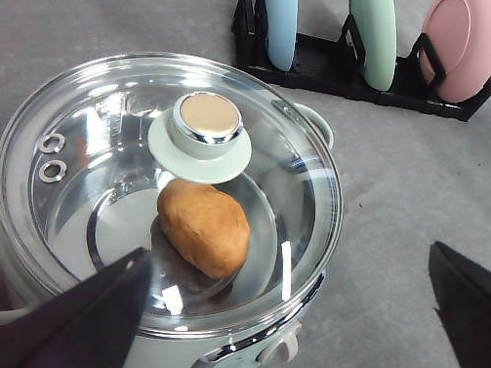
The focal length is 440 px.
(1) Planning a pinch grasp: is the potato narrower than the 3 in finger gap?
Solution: Yes
